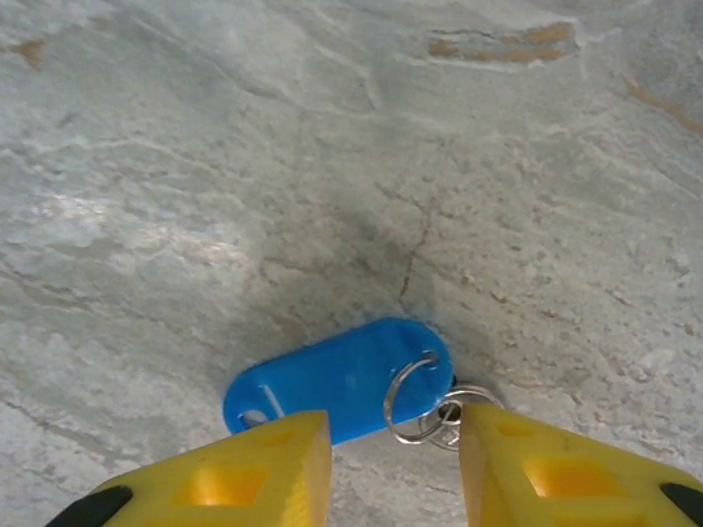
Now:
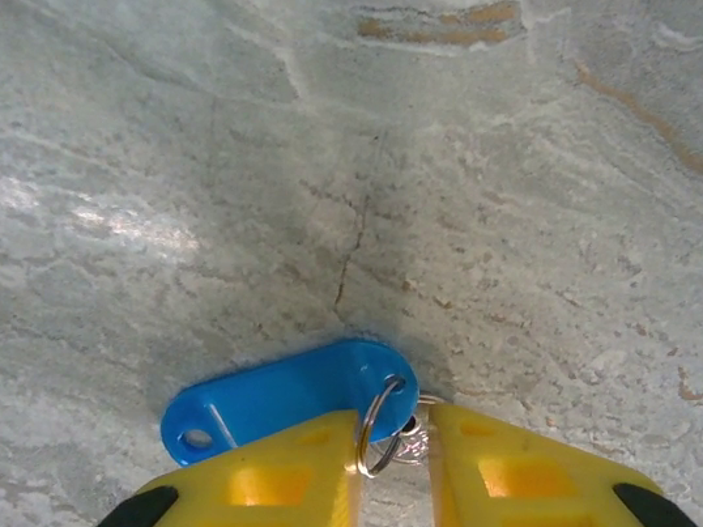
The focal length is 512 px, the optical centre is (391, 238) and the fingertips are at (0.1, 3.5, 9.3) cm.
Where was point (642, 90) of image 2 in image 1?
[688, 102]
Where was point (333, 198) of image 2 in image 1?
[402, 198]
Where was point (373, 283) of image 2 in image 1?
[435, 277]
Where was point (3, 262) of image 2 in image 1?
[118, 250]
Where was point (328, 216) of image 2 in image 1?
[397, 215]
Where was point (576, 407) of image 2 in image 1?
[625, 404]
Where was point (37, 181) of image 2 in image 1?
[151, 181]
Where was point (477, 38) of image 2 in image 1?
[535, 56]
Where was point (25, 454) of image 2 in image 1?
[122, 424]
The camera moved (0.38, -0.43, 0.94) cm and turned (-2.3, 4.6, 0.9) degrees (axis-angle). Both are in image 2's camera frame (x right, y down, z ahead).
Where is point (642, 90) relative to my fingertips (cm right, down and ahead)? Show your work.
Same point in image 1: (688, 102)
Lens distortion: small
Corrected for the turn = (688, 102) rotated by (2.3, -4.6, -0.9) degrees = (636, 82)
Shift in y = 82 - 90 = -8 px, too small to triangulate
Depth: about 8.0 cm
Right of the camera = (x - centre x) * depth / focal length = (642 - 391) * 8.0 / 512 = 3.9 cm
Down from the camera = (y - centre y) * depth / focal length = (90 - 238) * 8.0 / 512 = -2.3 cm
From the fingertips = (right, down, depth) - fingertips = (3.9, -2.3, 8.0) - (0.1, 3.5, 9.3) = (3.8, -5.8, -1.3) cm
Would closing now pinch that exact spot? no
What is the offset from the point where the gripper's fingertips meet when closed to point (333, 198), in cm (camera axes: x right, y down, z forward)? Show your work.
Same point in image 1: (402, 198)
Lens distortion: small
Corrected for the turn = (402, 198) rotated by (2.3, -4.6, -0.9) degrees = (360, 177)
Shift in x = 360 - 333 = 27 px
Pixels from centre = 360 - 391 = -31 px
Depth = (focal length * move right - pixels from centre * move ahead) / shift = (512 * 0.38 - (-31) * 0.94) / 27 = (194.56 - (-29.14)) / 27 = 223.7 / 27 = 8.3 cm
Right of the camera = (x - centre x) * depth / focal length = (333 - 391) * 8.3 / 512 = -0.9 cm
Down from the camera = (y - centre y) * depth / focal length = (198 - 238) * 8.3 / 512 = -0.6 cm
From the fingertips = (right, down, depth) - fingertips = (-0.9, -0.6, 8.3) - (0.1, 3.5, 9.3) = (-1.0, -4.1, -1.0) cm
Would closing now pinch that exact spot? no
